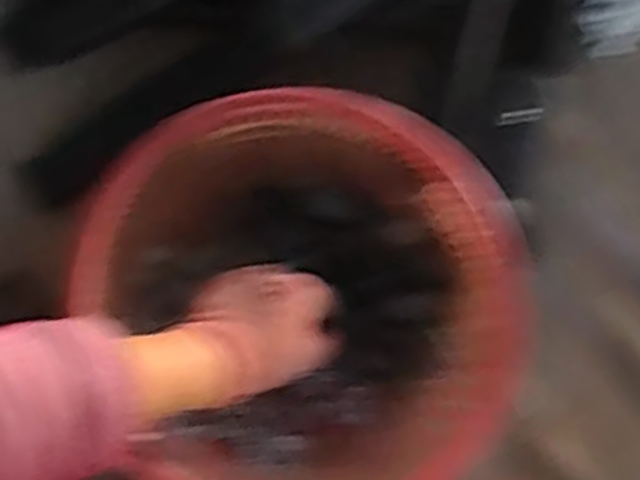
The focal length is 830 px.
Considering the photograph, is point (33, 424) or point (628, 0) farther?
point (628, 0)

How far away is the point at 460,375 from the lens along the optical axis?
0.609 metres

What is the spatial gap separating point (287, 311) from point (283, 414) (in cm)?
10.7

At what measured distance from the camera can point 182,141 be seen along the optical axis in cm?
59.9

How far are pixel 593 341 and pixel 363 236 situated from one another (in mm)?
193

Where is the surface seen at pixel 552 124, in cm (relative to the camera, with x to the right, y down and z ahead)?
(18.5, -9.2, 68.0)

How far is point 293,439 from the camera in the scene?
62.0 centimetres

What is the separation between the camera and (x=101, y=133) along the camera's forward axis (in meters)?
0.656

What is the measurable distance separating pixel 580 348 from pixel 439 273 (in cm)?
11.9

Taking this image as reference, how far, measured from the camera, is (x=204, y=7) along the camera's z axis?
0.673m

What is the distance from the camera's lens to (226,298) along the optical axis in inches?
22.37

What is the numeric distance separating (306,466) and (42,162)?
1.038 ft

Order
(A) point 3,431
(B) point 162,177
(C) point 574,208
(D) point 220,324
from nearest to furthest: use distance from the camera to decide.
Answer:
1. (A) point 3,431
2. (D) point 220,324
3. (B) point 162,177
4. (C) point 574,208

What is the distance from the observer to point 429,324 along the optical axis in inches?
24.58

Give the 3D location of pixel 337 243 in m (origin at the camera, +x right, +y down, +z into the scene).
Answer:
(0.013, 0.003, 0.643)

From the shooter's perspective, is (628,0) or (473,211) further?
(628,0)

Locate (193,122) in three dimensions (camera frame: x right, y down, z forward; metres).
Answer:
(-0.091, -0.085, 0.595)

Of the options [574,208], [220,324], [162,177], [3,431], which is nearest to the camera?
[3,431]

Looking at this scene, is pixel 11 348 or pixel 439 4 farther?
pixel 439 4

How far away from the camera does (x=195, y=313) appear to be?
56.6 cm

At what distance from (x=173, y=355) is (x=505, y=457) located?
27.6 centimetres

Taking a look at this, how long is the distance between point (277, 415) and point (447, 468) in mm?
134

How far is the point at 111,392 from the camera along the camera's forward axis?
0.435 metres
